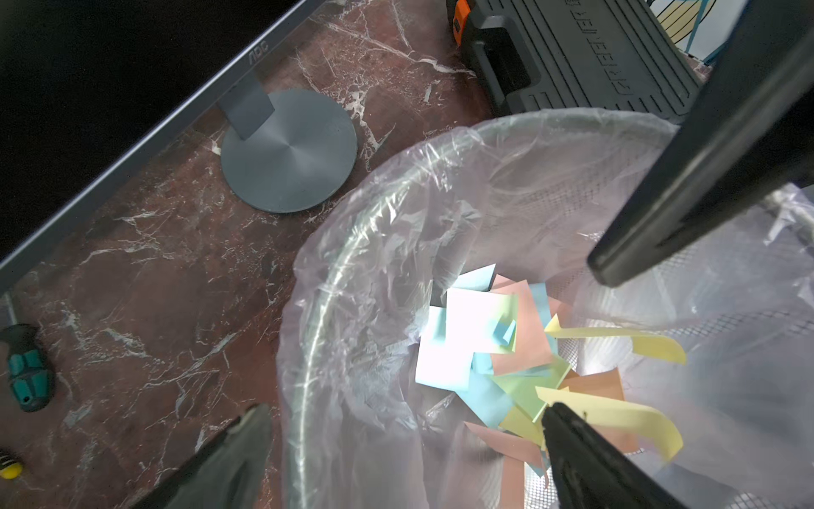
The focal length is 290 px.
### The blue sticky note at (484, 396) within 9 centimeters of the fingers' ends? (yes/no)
no

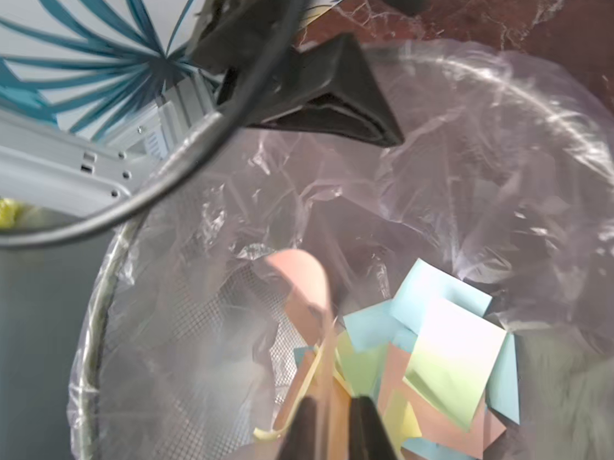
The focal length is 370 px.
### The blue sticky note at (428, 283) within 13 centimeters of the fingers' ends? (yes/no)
no

